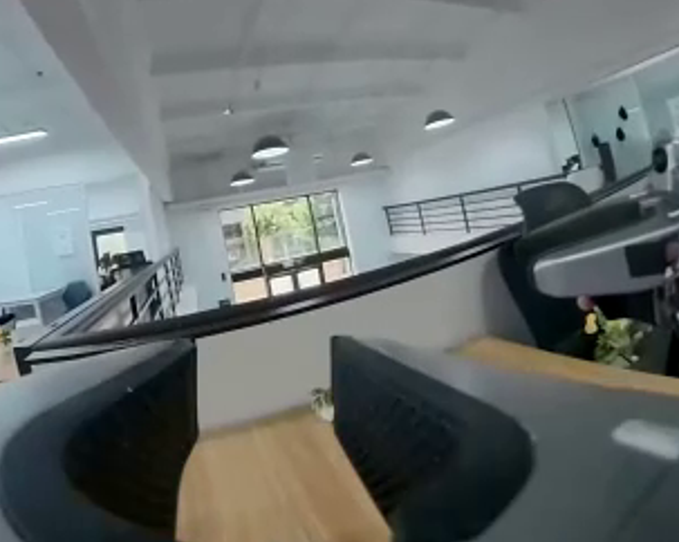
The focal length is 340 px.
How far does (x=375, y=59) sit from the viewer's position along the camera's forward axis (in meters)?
4.781

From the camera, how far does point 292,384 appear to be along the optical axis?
884 mm

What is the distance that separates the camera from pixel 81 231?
13.889 ft

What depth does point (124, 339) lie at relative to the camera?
747mm

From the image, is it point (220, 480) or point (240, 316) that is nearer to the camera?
point (220, 480)

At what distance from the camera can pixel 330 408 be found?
0.794m

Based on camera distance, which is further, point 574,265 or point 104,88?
point 104,88

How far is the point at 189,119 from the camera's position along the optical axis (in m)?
5.148

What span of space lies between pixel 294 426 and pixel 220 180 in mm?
6876

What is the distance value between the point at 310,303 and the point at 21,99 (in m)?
5.411

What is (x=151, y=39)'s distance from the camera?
2.940 metres

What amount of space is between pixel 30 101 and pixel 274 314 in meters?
5.419

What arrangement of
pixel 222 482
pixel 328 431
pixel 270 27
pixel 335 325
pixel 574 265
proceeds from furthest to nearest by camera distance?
pixel 270 27 → pixel 335 325 → pixel 328 431 → pixel 222 482 → pixel 574 265

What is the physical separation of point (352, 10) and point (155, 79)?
294.1 centimetres

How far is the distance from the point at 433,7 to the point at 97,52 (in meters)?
4.647

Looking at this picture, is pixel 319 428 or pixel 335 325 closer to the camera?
pixel 319 428

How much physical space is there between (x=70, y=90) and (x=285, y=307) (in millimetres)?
5073

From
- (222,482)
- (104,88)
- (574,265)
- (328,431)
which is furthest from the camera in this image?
(104,88)

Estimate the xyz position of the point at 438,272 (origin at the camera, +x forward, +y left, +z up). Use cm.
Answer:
(104.4, -29.7, -0.9)

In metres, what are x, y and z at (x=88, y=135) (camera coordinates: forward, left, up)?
(4.162, 4.006, 2.014)

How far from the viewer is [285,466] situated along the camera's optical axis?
2.162 ft

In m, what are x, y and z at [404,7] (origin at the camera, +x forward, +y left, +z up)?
(3.748, -1.053, 3.495)

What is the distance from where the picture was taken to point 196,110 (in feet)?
16.478
